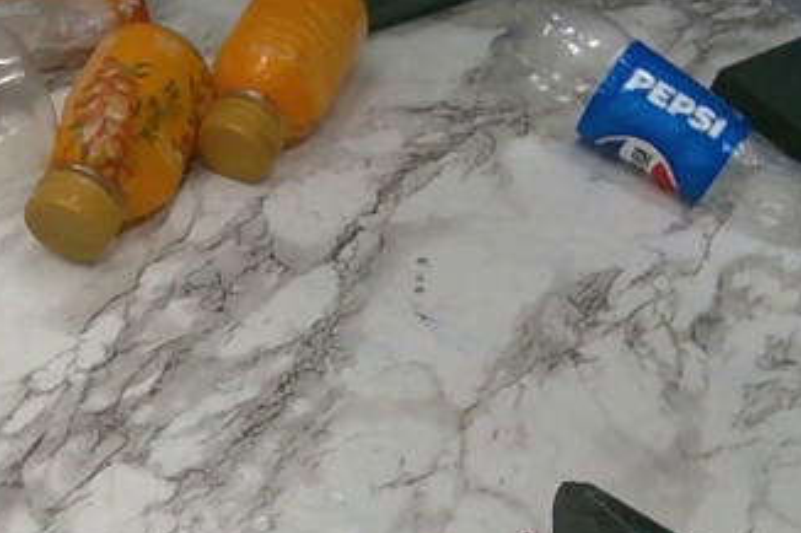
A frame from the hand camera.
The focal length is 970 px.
Cropping in from just one edge, from which edge, top or bottom, would the cap @ 72,212 survive longer than the Pepsi-labelled bottle @ 576,70?
top
In the camera image, which way should you move to go from the cap @ 72,212 toward the Pepsi-labelled bottle @ 576,70, left or right?
right
If this photo were printed across a two-page spread, which page would the Pepsi-labelled bottle @ 576,70 be on, left or right?
right
Counting pixel columns from the left edge, does the cap @ 72,212 come after the middle column?
no
